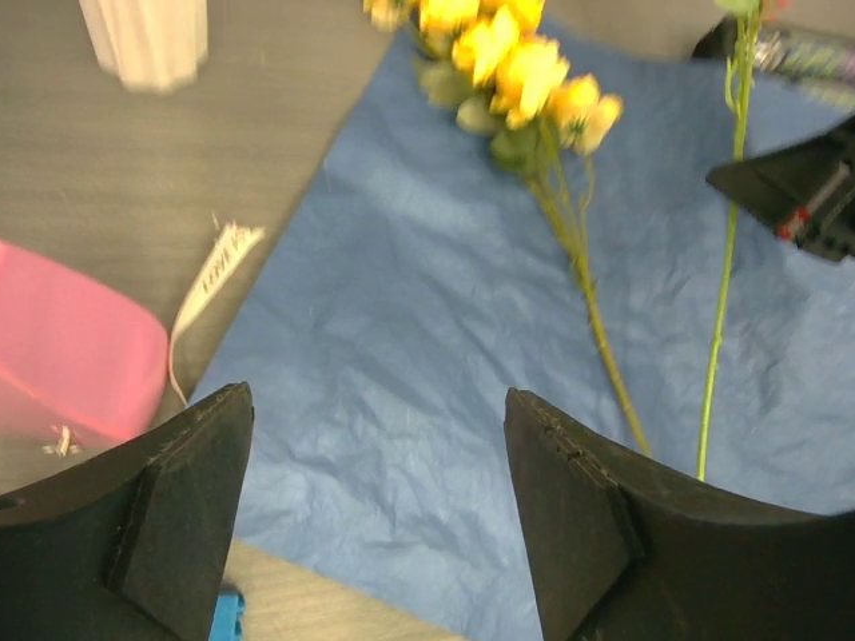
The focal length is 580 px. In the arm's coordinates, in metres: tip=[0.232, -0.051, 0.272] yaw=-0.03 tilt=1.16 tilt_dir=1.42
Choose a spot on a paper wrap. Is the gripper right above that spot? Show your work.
Paper wrap: pixel (394, 307)
Going straight down, the gripper lands at: (280, 446)
Offset right in the picture ~ 0.081 m
Offset up in the picture ~ 0.104 m
Picture right, in the arm's axes = (cos(yaw), sin(yaw)) = (cos(-0.03), sin(-0.03)) = (1.000, -0.030)
Picture up, in the arm's axes = (-sin(yaw), cos(yaw)) = (0.030, 1.000)
Move = offset right * picture right + offset up * picture up = 0.081 * (1.000, -0.030) + 0.104 * (0.030, 1.000) = (0.084, 0.102) m
Target = tip + move = (0.232, -0.051) + (0.084, 0.102) = (0.316, 0.051) m
Length of the move = sqrt(0.084**2 + 0.102**2) = 0.132 m
Lined up (within 0.02 m)? 0.132 >= 0.02, so no
